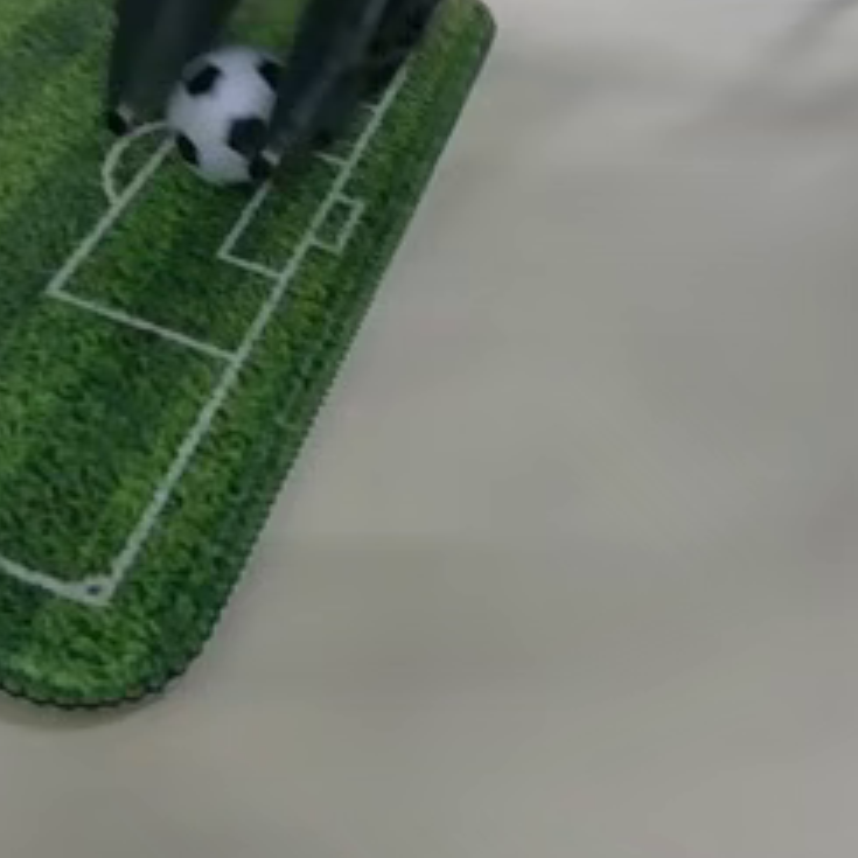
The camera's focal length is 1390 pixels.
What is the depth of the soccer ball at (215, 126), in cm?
20.7
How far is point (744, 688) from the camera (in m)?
0.162
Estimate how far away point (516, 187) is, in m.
0.242
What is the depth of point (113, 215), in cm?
21.1
